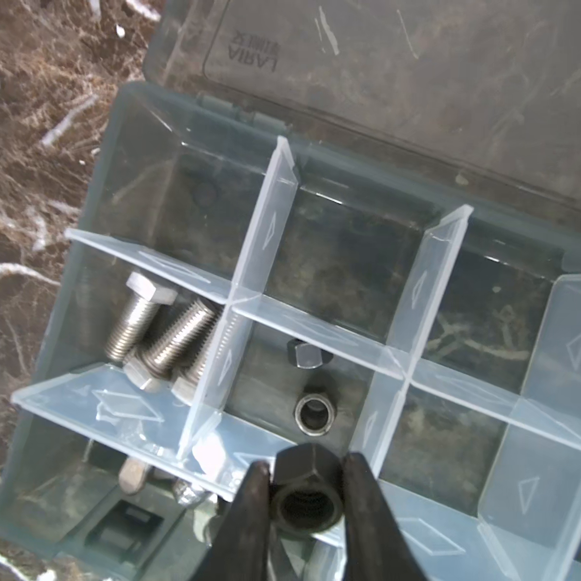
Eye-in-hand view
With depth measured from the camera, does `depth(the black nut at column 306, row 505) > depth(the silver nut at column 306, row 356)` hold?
No
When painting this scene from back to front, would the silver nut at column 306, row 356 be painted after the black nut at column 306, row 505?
No
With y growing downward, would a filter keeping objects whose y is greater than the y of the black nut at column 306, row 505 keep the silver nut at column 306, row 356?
No
